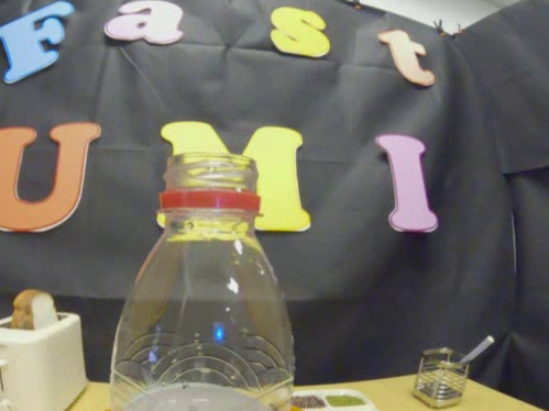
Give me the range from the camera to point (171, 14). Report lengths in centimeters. Depth: 96.4 cm.
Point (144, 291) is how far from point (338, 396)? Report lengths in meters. Just about 0.590 m.
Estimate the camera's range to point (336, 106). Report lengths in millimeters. 987 mm or so.
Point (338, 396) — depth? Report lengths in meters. 0.545 m from the camera.
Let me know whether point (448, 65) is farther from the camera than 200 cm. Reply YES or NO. NO
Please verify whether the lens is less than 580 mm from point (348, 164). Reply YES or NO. NO
